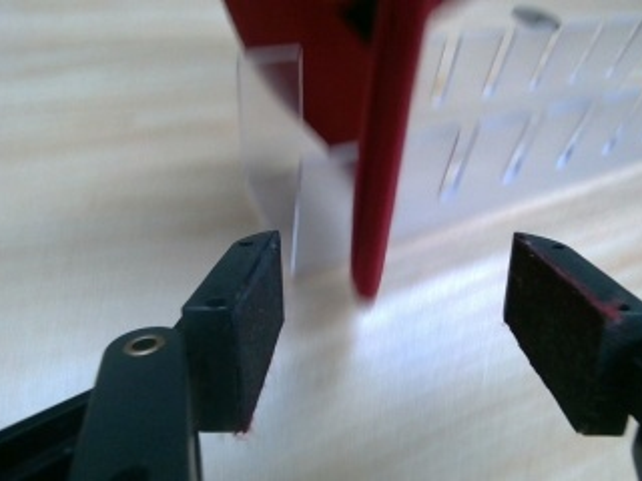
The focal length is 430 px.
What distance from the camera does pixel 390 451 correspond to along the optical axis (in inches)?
5.93

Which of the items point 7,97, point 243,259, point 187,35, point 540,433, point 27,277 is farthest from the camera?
point 187,35

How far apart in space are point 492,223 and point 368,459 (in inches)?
5.31

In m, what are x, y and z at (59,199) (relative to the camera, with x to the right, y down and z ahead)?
(-0.118, -0.019, 0.205)

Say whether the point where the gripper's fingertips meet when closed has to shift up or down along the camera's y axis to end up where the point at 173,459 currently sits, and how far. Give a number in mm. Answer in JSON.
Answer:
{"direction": "down", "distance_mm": 18}

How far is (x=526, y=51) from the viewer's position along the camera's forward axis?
0.24 m

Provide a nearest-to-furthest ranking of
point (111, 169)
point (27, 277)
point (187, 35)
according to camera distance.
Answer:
point (27, 277) → point (111, 169) → point (187, 35)

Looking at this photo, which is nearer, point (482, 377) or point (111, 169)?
point (482, 377)

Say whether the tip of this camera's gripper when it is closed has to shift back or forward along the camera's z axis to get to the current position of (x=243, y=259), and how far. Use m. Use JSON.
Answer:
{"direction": "back", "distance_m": 0.024}

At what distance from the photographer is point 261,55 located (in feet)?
0.60

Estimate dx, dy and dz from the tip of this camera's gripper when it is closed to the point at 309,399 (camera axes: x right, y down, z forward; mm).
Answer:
(-22, 53, 49)

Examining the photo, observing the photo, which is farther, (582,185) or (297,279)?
(582,185)

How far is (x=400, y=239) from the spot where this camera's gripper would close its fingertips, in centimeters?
10.1

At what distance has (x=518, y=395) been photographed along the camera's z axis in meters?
0.17

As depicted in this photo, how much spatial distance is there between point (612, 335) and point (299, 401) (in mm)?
117

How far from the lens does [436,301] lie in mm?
190

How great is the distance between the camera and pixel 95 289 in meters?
0.18

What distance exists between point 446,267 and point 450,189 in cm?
3.7

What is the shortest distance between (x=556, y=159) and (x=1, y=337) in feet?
0.85

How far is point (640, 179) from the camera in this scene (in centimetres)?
25.8

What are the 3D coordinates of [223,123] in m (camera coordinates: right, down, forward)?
(-0.054, -0.066, 0.249)

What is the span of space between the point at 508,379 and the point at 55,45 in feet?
1.04

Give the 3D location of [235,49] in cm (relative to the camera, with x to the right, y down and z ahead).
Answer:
(-5.7, -13.0, 29.9)

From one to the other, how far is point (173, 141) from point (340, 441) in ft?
0.56

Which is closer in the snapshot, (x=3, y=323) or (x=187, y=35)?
(x=3, y=323)

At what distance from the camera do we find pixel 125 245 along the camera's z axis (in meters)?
0.19

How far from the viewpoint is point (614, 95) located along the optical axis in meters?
0.20
